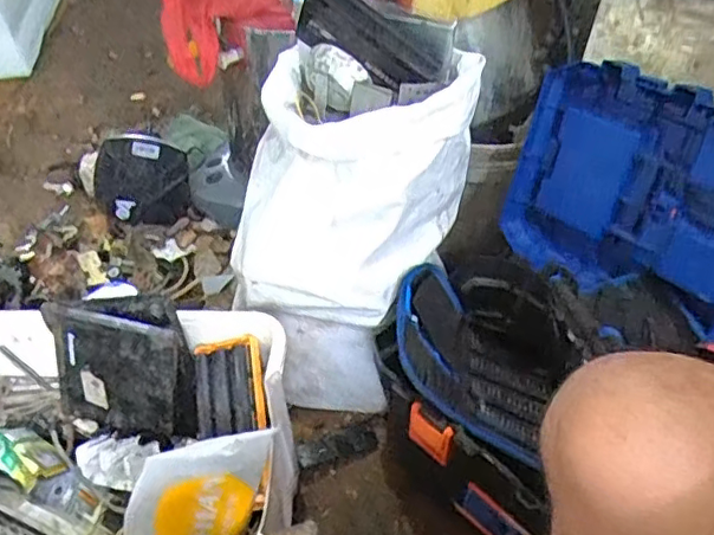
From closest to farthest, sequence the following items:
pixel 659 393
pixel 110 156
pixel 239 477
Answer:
pixel 659 393 < pixel 239 477 < pixel 110 156

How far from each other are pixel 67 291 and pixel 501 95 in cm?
73.5

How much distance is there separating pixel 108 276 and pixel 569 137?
763mm

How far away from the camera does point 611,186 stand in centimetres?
78.2

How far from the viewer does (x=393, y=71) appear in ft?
2.518

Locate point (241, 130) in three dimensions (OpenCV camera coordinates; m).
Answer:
(-0.205, -0.242, 1.184)

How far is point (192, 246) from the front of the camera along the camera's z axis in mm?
1211

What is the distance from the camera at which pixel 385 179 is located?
2.277ft

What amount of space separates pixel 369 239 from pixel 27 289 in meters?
0.633

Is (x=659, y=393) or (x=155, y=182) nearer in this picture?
(x=659, y=393)

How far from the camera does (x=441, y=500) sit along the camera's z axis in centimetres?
80.5

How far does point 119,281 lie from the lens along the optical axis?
1.127 meters

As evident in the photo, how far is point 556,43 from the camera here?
0.864m

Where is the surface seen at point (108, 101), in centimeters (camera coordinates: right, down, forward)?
(-59.7, -39.8, 160.0)

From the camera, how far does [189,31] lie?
104.0 cm

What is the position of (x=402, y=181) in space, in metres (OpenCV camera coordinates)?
(0.048, -0.090, 0.703)

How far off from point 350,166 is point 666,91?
13.48 inches

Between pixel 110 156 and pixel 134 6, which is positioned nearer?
pixel 110 156

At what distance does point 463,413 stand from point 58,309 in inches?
17.48

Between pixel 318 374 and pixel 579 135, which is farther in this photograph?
pixel 318 374

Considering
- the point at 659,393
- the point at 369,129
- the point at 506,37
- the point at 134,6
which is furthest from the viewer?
the point at 134,6

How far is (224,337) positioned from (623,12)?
586 mm

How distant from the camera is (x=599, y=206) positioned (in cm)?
79.8
